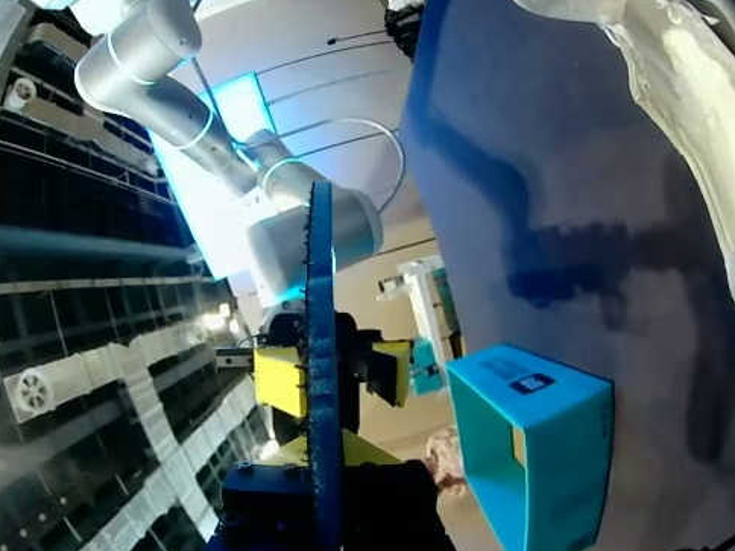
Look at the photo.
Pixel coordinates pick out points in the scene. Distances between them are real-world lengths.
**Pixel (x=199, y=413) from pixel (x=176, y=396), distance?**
0.54 metres

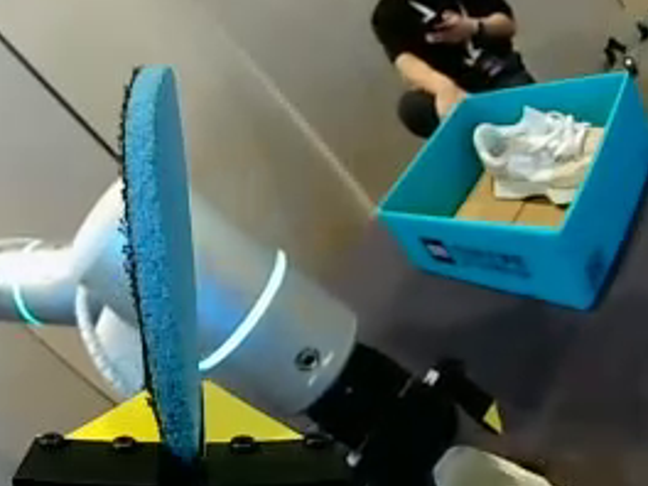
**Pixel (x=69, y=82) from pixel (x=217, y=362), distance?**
1.48 metres

